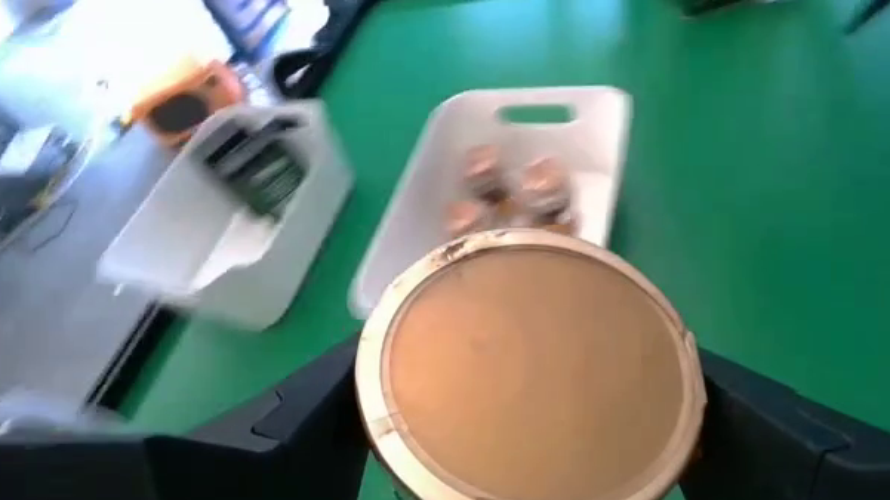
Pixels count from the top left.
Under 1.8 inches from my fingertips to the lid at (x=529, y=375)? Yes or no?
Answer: yes
